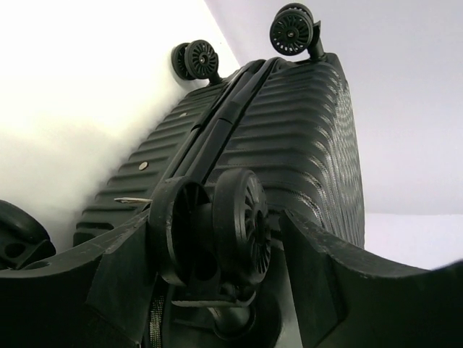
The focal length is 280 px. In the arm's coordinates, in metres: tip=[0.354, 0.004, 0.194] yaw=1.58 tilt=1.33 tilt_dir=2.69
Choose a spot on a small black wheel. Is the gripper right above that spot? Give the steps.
Small black wheel: pixel (240, 210)
Where the gripper would land: (222, 208)
Gap right in the picture: about -0.027 m, after correcting for the viewing angle (in raw pixels, the point is right of the landing spot)
Gap up in the picture: about -0.003 m
Picture right, in the arm's axes = (cos(yaw), sin(yaw)) = (cos(1.58), sin(1.58)) = (-0.009, 1.000)
Picture up, in the arm's axes = (-sin(yaw), cos(yaw)) = (-1.000, -0.009)
Move = gap right * picture right + gap up * picture up = -0.027 * (-0.009, 1.000) + (-0.003) * (-1.000, -0.009) = (0.003, -0.027) m
New position = tip + move = (0.354, 0.004) + (0.003, -0.027) = (0.357, -0.023) m
Distance to move = sqrt(0.003^2 + (-0.027)^2) = 0.027 m
Lined up (within 0.02 m)? 0.027 >= 0.02, so no
